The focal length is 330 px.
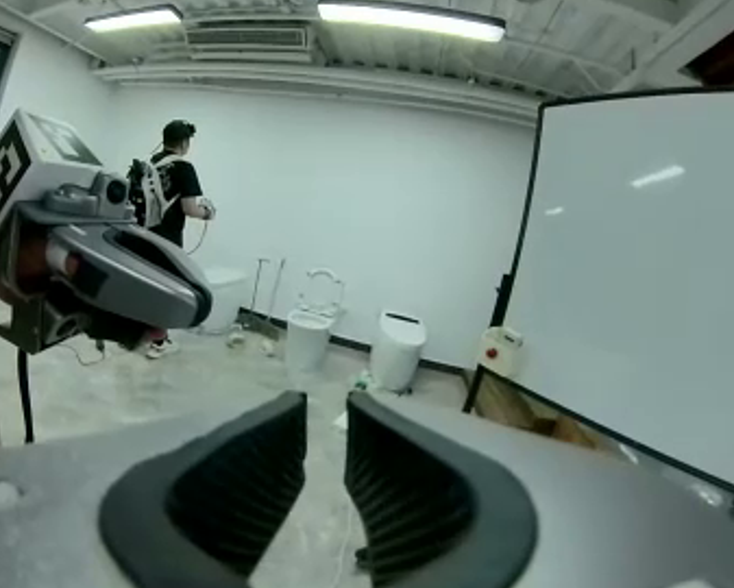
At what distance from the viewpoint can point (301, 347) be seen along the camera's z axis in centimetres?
262.3

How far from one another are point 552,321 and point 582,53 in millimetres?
2453

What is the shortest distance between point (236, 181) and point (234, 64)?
1247mm

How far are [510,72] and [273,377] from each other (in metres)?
3.321

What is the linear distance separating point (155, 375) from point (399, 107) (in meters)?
3.148

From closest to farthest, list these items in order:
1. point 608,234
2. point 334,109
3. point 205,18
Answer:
point 608,234 < point 205,18 < point 334,109

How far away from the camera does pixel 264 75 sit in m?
2.662

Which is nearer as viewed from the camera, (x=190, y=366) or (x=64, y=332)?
(x=64, y=332)

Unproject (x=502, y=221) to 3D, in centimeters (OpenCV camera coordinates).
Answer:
(131.8, -67.0, 305.2)

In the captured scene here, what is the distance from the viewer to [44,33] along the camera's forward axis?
1.923 meters

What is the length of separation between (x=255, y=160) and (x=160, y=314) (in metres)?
3.487

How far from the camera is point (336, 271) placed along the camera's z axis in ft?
10.745

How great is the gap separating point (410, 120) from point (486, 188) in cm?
100.5

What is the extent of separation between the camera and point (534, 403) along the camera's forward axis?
94.83 inches

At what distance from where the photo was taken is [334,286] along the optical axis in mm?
2864

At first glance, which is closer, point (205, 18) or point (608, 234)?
point (608, 234)

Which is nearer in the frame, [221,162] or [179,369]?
[179,369]

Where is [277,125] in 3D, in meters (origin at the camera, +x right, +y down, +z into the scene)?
(-0.931, -1.778, 3.083)

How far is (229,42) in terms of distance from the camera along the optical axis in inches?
89.98

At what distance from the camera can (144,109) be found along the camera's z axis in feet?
10.534

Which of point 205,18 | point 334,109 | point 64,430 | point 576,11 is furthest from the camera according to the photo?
point 334,109

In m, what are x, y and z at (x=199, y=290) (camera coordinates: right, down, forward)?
(-0.099, 0.000, 0.181)

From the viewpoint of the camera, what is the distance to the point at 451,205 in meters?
3.072
